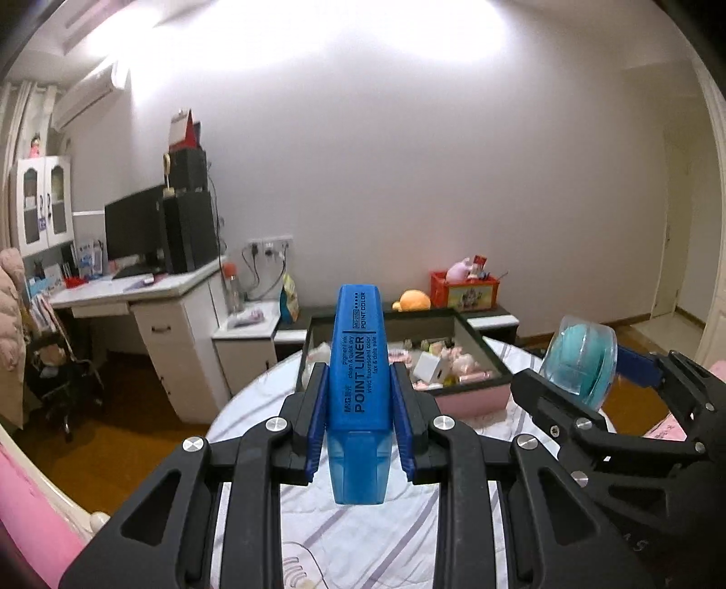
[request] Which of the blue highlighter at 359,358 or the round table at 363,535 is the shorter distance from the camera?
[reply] The blue highlighter
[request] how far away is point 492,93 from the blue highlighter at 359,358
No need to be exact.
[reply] Around 1.77 m
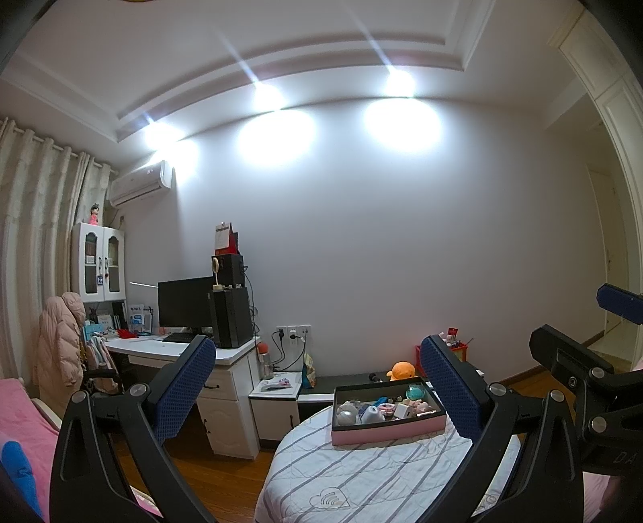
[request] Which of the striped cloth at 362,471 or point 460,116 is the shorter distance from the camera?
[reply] The striped cloth at 362,471
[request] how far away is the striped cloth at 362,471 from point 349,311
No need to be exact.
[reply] Around 1.31 m
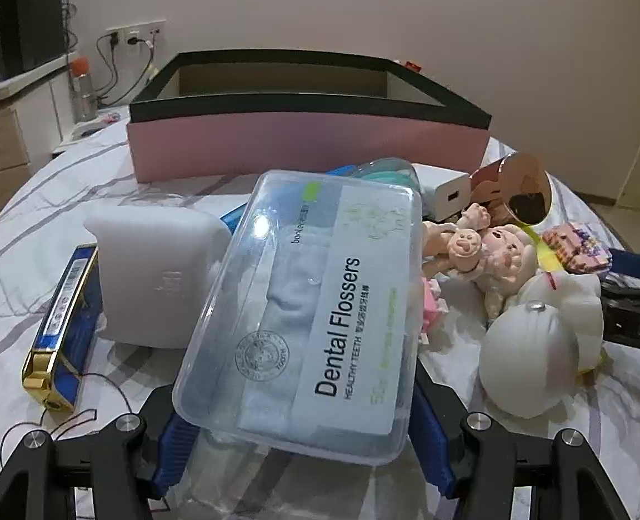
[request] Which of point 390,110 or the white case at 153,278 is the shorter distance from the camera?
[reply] The white case at 153,278
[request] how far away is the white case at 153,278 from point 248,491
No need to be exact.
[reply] Around 0.07 m
